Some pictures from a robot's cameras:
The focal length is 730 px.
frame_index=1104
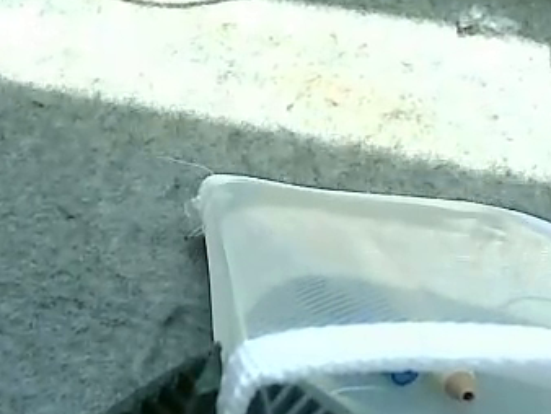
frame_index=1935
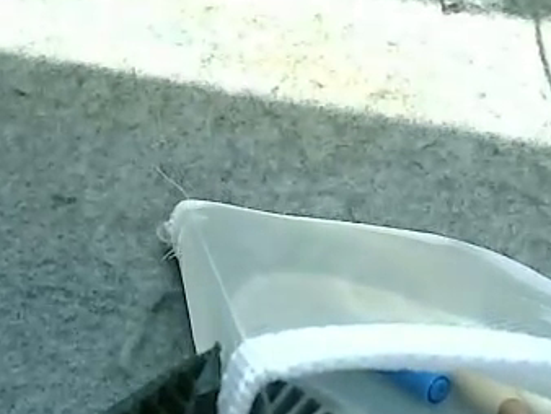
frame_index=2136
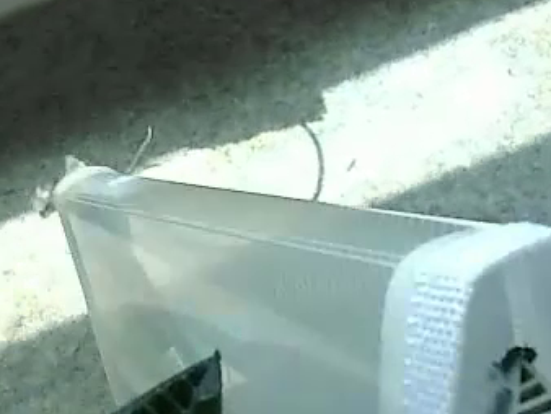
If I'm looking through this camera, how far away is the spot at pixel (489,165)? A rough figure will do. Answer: ~38cm
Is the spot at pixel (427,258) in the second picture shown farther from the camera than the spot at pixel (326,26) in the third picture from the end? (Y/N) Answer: N
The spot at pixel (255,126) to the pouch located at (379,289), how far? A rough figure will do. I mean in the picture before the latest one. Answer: ~10cm
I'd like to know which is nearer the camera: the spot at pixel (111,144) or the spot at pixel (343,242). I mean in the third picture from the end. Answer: the spot at pixel (343,242)
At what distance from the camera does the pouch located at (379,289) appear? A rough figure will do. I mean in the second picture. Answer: ~30cm
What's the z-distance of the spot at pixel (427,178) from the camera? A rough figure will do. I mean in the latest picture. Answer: ~38cm
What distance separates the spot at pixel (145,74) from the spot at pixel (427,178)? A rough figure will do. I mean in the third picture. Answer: ~16cm
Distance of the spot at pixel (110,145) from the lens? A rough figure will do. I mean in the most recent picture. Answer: ~39cm
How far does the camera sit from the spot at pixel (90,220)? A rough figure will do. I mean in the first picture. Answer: ~32cm
